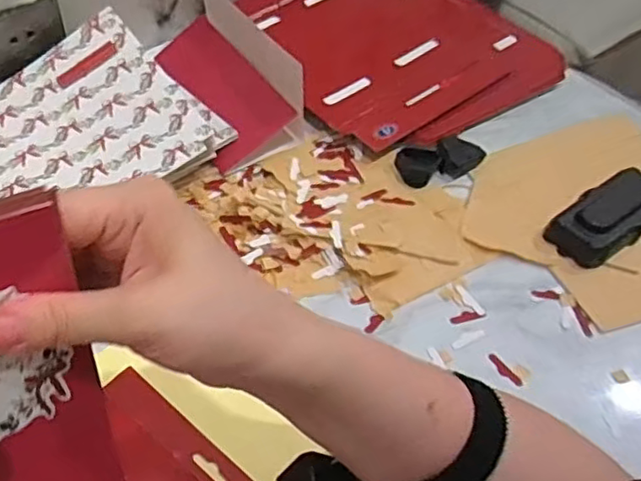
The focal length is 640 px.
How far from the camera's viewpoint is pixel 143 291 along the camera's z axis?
0.227 m

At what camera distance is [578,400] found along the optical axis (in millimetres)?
492

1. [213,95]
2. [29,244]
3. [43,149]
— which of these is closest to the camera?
[29,244]

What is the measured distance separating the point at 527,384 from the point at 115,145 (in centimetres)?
36.8

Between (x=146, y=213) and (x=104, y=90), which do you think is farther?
(x=104, y=90)

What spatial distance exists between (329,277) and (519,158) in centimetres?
22.2

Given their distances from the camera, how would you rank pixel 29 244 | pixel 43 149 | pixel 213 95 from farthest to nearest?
pixel 213 95 > pixel 43 149 > pixel 29 244

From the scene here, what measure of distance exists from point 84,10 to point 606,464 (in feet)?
1.782

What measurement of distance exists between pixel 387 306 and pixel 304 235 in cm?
8.8

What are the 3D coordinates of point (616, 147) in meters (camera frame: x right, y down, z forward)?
(0.247, -0.078, 0.630)

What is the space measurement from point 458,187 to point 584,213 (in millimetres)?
99

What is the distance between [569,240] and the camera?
0.566 m

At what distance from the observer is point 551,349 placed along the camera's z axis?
20.13 inches

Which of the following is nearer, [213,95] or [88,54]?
[88,54]

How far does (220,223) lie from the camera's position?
1.745 ft

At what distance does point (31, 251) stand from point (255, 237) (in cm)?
31.0

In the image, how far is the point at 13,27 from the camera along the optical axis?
547 millimetres

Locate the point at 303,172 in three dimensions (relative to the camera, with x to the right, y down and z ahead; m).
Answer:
(-0.020, -0.059, 0.585)

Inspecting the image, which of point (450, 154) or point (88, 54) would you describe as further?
point (450, 154)

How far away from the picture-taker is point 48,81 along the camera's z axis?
0.546 metres

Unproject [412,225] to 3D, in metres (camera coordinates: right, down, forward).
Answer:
(0.070, -0.010, 0.553)

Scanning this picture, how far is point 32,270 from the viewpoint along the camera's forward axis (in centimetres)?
22.5

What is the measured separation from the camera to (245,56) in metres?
0.614
